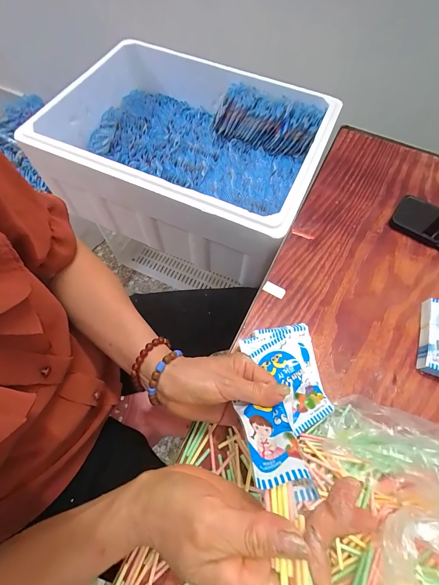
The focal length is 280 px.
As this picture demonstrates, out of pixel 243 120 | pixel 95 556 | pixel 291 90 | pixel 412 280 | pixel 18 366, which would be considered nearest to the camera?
pixel 95 556

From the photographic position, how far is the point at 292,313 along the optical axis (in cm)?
40.9

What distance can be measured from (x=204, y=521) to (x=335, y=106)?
0.731 metres

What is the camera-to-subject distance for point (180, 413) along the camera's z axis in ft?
0.928

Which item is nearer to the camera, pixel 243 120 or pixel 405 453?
pixel 405 453

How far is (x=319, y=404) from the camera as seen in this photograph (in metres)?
0.332

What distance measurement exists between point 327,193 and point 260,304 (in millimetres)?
267

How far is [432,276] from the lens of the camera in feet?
1.443

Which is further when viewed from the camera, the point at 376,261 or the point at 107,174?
the point at 107,174

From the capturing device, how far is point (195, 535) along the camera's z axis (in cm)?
16.3

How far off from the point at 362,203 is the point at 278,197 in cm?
19.5

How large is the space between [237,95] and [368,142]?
314mm

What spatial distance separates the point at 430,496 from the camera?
0.260 meters

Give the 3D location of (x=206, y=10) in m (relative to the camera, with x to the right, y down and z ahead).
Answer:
(-0.024, -0.519, 0.514)

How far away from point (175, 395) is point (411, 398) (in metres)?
0.303

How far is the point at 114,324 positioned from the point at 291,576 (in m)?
0.248

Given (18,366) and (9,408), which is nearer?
(9,408)

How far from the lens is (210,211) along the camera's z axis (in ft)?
1.594

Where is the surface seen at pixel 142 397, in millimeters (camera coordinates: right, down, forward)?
(-146, 201, 533)

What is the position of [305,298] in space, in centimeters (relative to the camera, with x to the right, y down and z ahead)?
(12.9, 0.9, 41.8)

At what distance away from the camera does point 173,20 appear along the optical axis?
0.603 meters

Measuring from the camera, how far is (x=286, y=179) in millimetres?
657

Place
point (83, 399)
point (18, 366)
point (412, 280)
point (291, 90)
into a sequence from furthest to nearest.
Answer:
point (291, 90) > point (412, 280) > point (83, 399) > point (18, 366)
